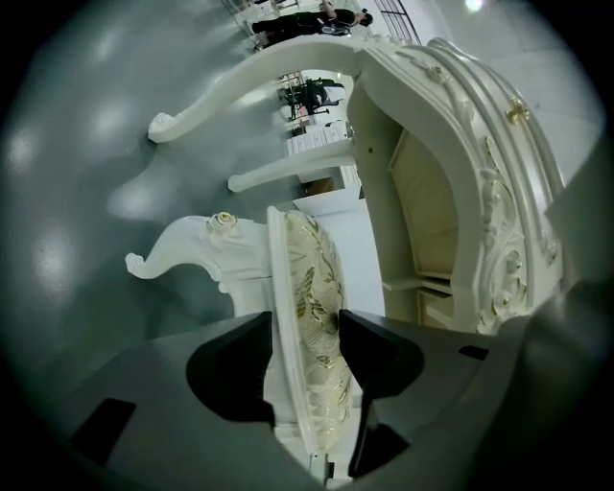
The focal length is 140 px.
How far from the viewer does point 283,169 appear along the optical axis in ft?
1.631

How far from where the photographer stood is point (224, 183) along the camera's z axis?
0.565 m

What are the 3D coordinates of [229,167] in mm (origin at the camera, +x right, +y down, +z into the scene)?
(-370, -367, 613)

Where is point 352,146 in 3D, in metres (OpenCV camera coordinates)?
(0.154, -0.319, 0.415)

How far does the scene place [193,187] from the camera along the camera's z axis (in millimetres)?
411

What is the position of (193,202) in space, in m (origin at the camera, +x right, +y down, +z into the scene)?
(-0.380, -0.135, 0.409)

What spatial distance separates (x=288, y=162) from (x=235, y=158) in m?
0.382

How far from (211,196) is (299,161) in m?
0.363

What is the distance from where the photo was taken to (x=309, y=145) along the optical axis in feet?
5.408

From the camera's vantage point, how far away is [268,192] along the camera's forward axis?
98.5cm

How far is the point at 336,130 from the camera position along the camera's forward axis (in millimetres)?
1586

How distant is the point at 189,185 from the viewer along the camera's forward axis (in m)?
0.394

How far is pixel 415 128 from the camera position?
0.104 m

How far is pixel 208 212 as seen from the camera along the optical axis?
47.4 cm
